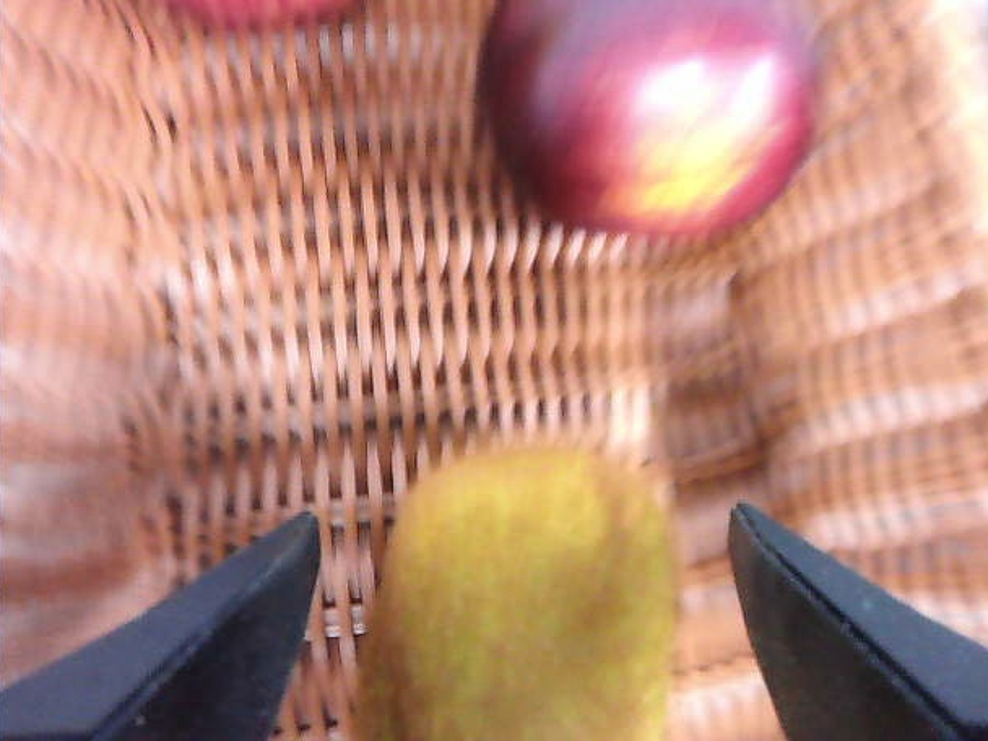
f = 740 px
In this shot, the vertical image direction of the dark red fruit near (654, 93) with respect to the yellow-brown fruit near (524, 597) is up.
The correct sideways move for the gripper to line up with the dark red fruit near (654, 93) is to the right.
